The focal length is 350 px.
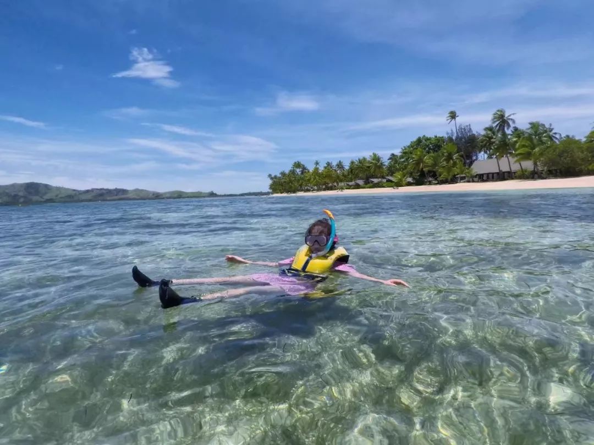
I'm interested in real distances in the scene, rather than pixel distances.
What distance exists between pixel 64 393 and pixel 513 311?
17.0ft

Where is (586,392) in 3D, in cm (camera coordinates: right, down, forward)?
(240, 141, 291)

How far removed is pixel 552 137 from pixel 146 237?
86014 millimetres

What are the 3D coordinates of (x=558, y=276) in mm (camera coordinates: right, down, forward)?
(4584, 945, 6152)

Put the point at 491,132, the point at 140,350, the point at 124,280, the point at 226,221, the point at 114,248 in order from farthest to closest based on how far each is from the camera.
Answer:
the point at 491,132 > the point at 226,221 > the point at 114,248 > the point at 124,280 > the point at 140,350

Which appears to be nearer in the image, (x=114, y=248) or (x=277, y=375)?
(x=277, y=375)

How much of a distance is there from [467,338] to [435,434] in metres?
1.66

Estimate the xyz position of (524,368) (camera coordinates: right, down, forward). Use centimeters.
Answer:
(214, 137, 330)

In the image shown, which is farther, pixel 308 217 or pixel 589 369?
pixel 308 217

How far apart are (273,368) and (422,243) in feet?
26.1

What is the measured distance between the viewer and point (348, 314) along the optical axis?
4742mm

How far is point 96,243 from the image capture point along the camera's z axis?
1317 centimetres

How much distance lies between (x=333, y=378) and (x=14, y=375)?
3123 millimetres

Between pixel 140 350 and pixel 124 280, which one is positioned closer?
pixel 140 350

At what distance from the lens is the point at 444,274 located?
265 inches

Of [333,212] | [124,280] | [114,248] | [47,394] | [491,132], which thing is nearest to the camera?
[47,394]

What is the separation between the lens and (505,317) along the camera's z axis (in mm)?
4422

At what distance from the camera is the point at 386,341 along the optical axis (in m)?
3.92

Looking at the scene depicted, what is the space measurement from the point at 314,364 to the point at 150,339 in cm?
204

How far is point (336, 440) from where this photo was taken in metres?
2.52

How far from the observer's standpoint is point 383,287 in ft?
19.3

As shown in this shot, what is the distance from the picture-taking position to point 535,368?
10.8 feet

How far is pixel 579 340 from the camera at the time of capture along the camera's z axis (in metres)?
3.79
